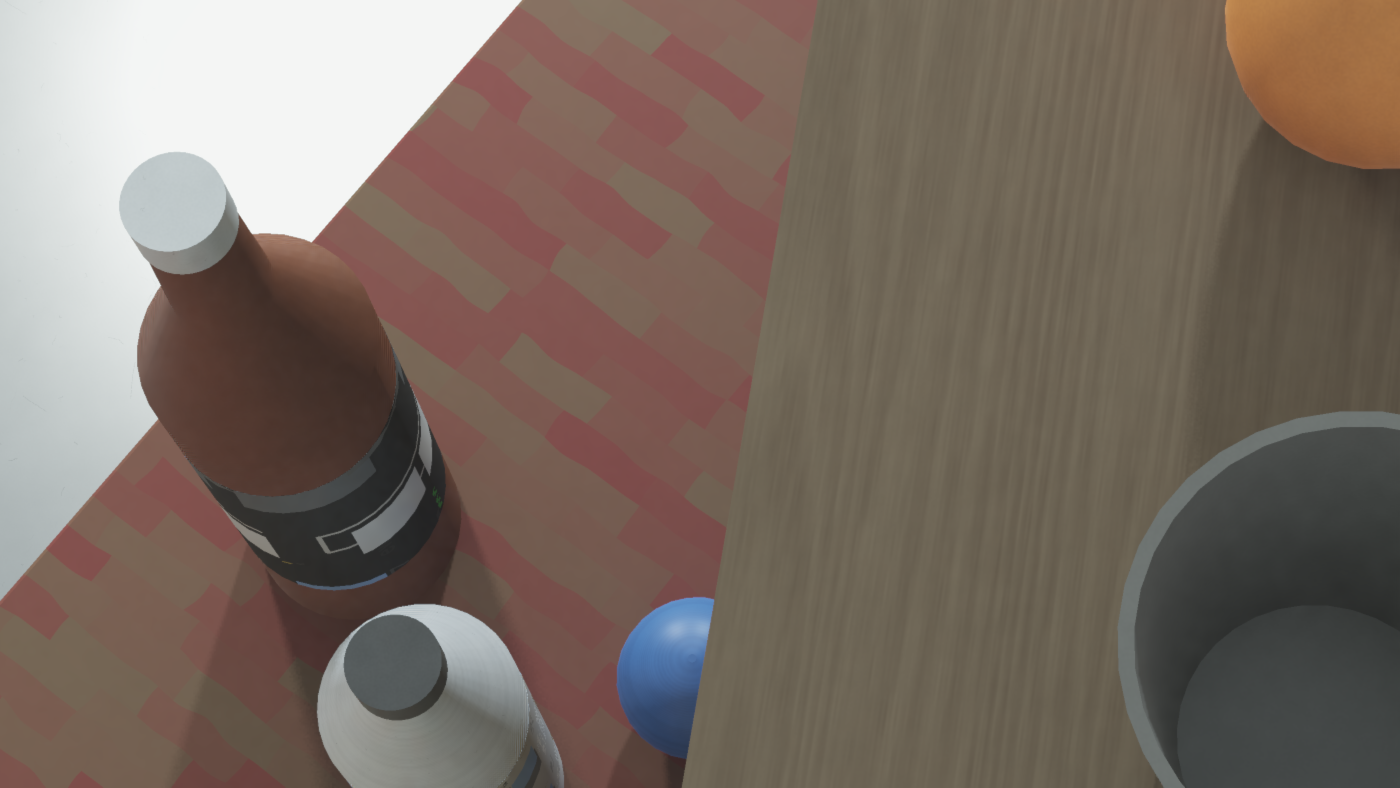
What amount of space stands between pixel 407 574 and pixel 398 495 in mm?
69

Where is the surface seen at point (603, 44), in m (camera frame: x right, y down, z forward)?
(-0.037, -0.136, 1.182)

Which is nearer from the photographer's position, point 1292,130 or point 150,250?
point 1292,130

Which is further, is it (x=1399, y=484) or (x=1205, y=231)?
(x=1205, y=231)

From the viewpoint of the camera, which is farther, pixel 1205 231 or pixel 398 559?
pixel 398 559

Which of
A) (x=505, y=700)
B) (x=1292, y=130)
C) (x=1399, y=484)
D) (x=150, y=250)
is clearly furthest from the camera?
(x=505, y=700)

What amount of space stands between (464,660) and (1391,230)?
38.7 centimetres

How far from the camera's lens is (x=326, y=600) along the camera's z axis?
42.86 inches

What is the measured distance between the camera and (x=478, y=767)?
0.959m

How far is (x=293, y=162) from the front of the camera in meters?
1.855

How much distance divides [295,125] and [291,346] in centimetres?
97.3

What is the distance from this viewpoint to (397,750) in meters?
0.945

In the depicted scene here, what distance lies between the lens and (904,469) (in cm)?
64.7

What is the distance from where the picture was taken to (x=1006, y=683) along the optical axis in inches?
24.81

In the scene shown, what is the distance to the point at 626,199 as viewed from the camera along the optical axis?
1.160m

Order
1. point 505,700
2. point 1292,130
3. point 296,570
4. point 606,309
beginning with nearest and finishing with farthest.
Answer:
point 1292,130
point 505,700
point 296,570
point 606,309

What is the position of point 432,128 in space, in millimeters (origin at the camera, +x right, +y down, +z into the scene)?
(-103, -103, 1175)

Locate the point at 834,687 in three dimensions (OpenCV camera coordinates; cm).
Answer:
(2.8, 6.1, 63.2)

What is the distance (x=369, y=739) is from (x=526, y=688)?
0.067 metres

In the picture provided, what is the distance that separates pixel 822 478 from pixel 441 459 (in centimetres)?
44.9

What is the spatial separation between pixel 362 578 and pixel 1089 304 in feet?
1.522

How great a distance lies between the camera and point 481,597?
43.74 inches

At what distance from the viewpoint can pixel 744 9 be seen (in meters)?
1.183
